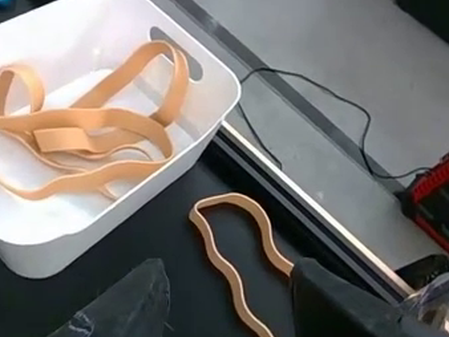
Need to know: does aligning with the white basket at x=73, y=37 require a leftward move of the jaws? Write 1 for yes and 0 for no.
1
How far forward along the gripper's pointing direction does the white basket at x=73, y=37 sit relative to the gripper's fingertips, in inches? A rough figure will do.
approximately 10 inches
